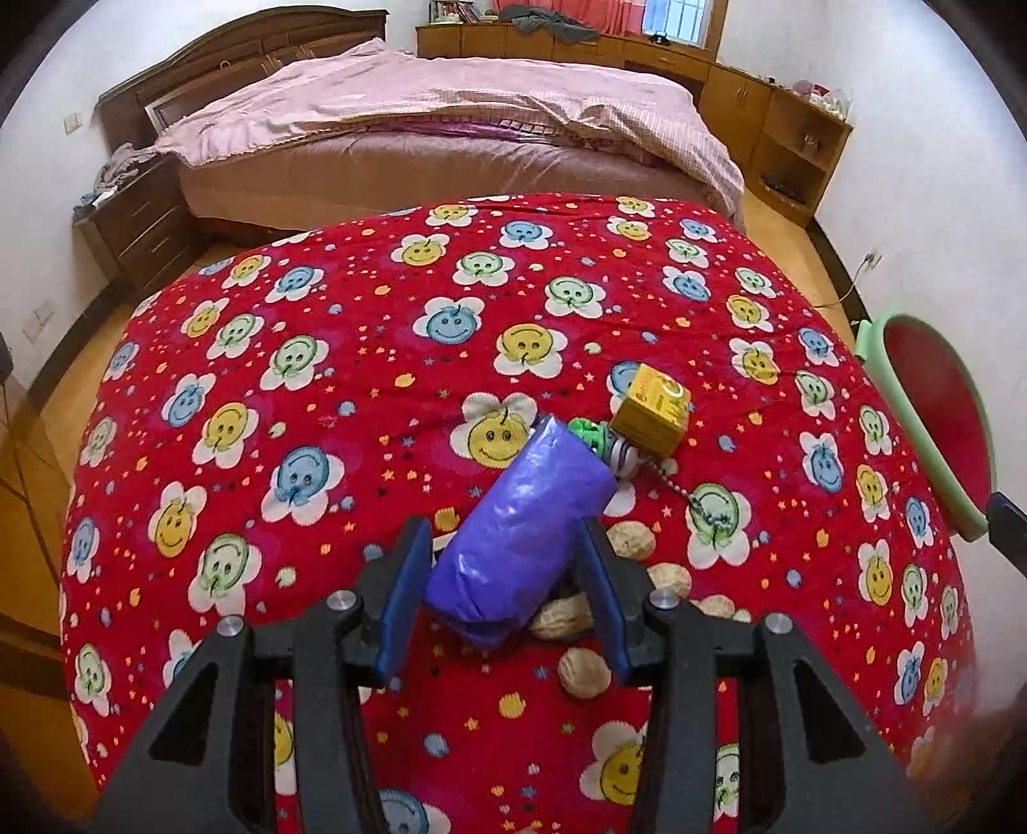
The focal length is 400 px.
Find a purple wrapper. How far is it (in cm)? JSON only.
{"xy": [511, 548], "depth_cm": 11.4}
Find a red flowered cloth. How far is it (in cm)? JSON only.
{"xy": [319, 389], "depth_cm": 17.7}
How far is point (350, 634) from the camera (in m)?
0.069
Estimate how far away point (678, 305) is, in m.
0.223
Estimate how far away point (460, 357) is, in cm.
18.9
